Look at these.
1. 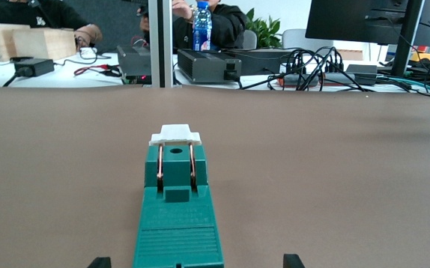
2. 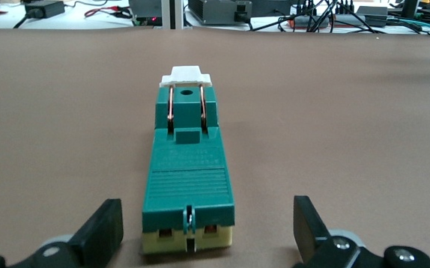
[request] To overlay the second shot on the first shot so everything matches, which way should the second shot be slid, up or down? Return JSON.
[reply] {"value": "down"}
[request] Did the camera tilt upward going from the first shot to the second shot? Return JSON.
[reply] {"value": "no"}
